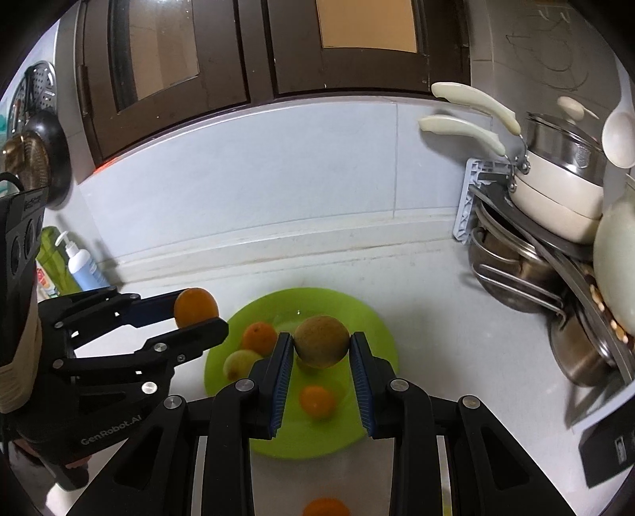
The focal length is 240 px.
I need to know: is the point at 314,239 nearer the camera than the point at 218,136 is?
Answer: No.
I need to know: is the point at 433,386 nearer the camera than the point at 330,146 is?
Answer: Yes.
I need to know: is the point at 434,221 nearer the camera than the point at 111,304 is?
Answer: No.
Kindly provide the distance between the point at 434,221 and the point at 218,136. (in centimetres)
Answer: It's about 38.0 cm.
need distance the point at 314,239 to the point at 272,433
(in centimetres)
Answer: Roughly 35.6 cm.
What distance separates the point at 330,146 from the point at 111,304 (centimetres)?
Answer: They're about 32.4 cm apart.
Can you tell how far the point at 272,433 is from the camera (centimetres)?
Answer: The depth is 6.6 cm.
